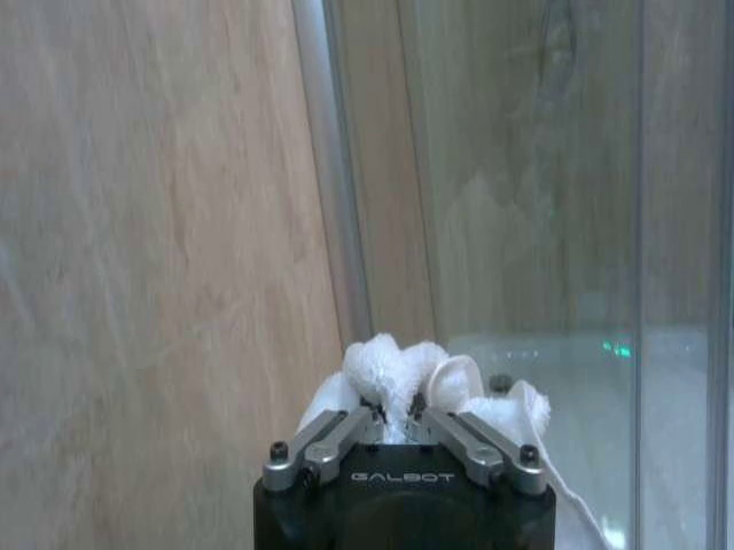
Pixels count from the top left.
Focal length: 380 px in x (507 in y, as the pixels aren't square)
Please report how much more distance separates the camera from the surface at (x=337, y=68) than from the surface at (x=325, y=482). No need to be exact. Approximately 36cm.
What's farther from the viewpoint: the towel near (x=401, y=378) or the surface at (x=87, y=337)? Probably the surface at (x=87, y=337).
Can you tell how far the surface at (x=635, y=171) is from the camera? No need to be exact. That's 41cm.
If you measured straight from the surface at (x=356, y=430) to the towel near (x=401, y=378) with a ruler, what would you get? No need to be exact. Just about 4cm.
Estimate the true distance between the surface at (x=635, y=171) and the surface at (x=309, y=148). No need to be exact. Around 39cm.
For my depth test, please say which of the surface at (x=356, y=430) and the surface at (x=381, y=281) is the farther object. The surface at (x=381, y=281) is further.
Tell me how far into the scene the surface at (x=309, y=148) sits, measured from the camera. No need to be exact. About 49cm.
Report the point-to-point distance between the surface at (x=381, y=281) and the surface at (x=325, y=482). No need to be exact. Estimated: 41cm.
